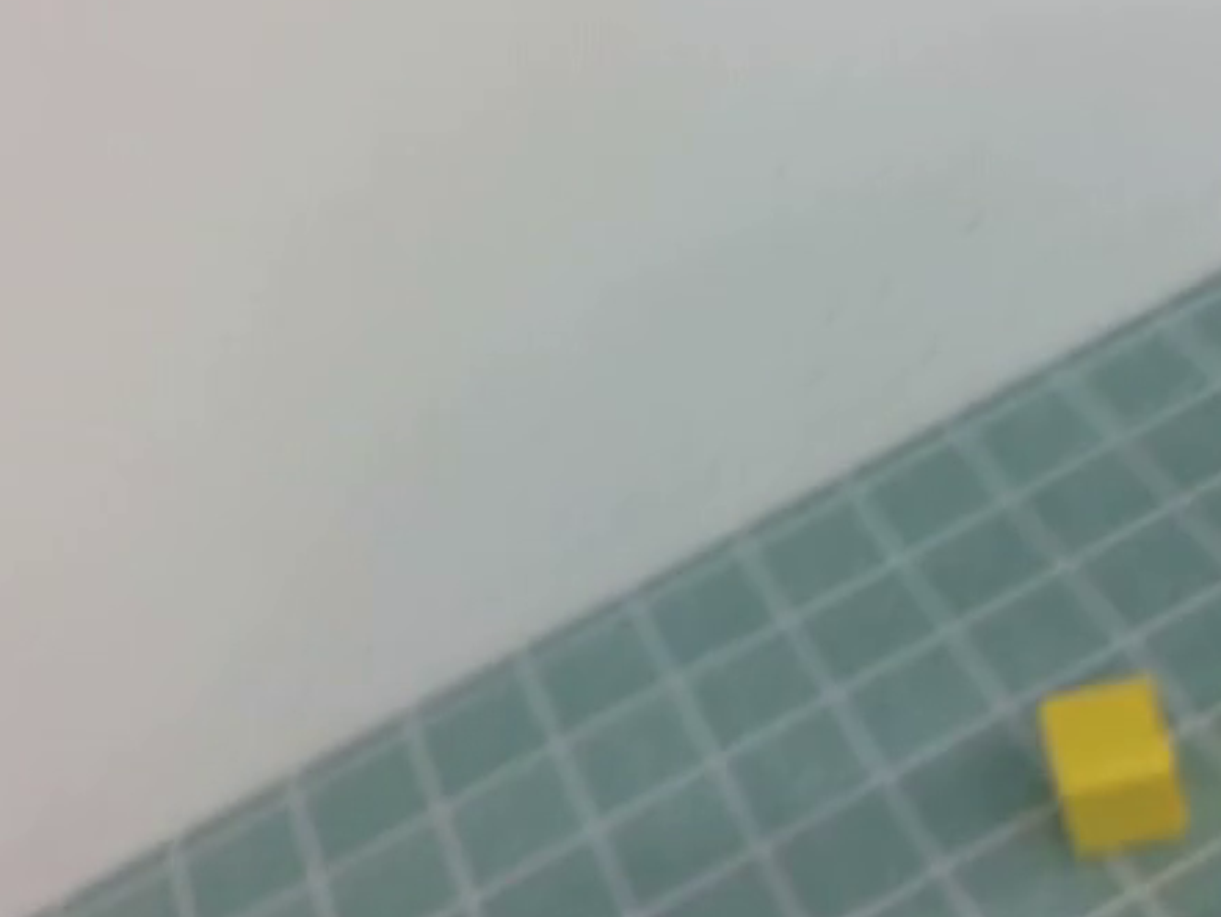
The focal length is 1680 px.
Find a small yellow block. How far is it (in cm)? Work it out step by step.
Position in the image: (1109, 749)
Opposite edges: (1095, 685), (1131, 846)
Size in pixels = √((1131 − 1095)² + (846 − 685)²) = 165 px
Physical size ≈ 5.2 cm
Depth = focal length × physical size / size in pixels = 1680 × 5.2 / 165 = 52.9 cm
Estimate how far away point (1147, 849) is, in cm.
53.9
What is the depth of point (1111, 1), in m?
0.613
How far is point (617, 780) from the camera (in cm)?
61.9
